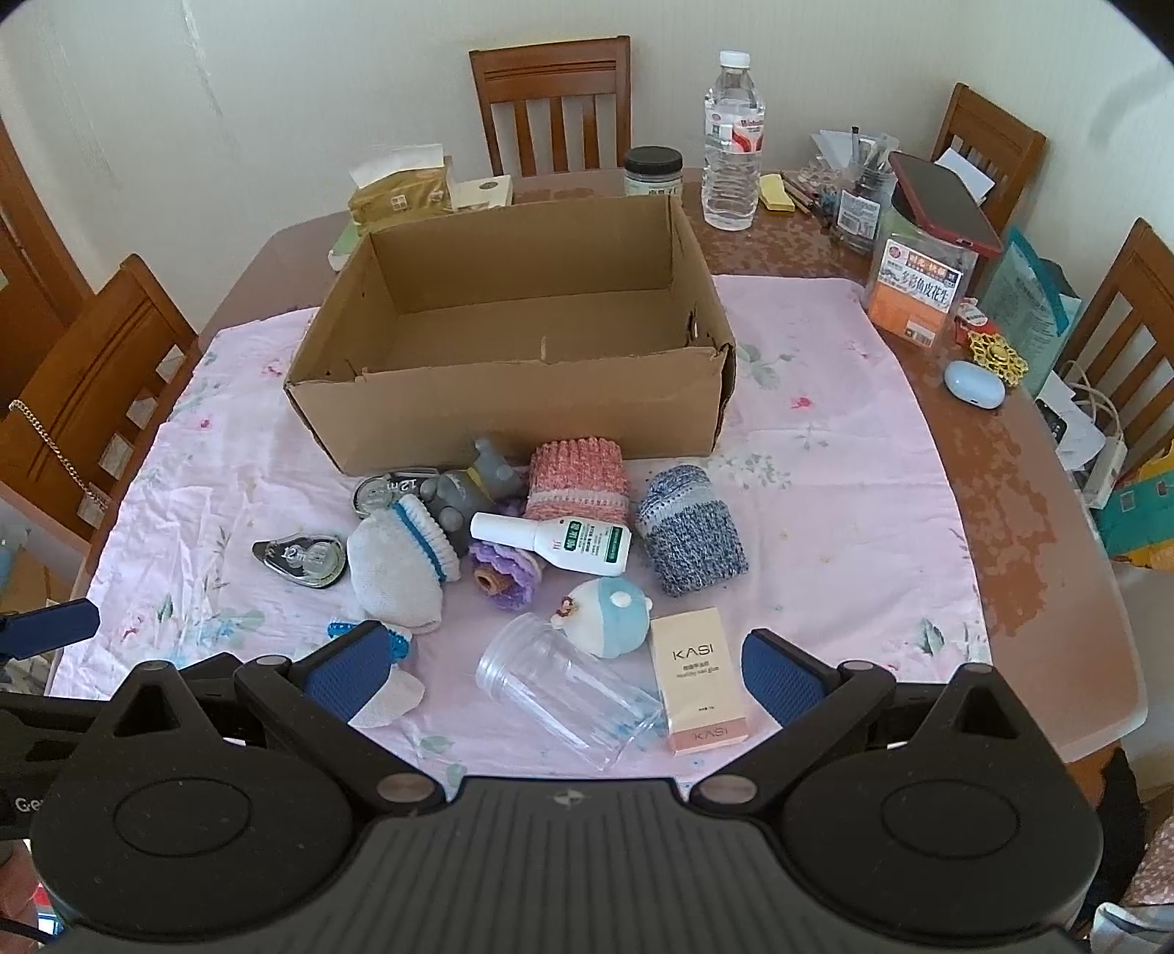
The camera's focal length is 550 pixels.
If the gripper picked up the small white-and-blue plush, would it bring it closer to the camera or farther from the camera to place it at the cardboard box located at (523,326)?
farther
With an aperture of 110 mm, is the gripper wide enough for the small white-and-blue plush? Return a boolean.
true
To get the white bottle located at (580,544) onto the cardboard box located at (523,326), is the required image direction down or up?
up
Depth from the camera, the white bottle as reference: is the cardboard box located at (523,326) closer or farther?
farther
Image-space vertical direction needed to move the small white-and-blue plush onto the cardboard box located at (523,326): up or down?
up
